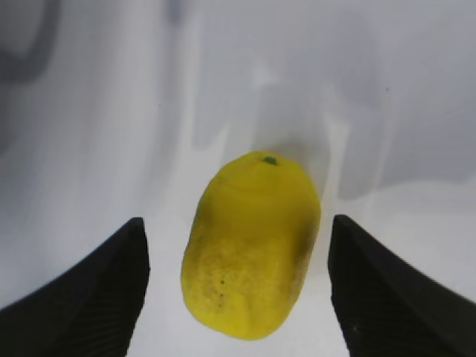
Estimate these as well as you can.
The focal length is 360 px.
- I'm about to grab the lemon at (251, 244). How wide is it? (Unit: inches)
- 1.6 in
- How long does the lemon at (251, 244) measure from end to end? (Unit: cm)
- 6.3 cm
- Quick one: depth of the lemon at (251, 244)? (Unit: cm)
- 11.4 cm
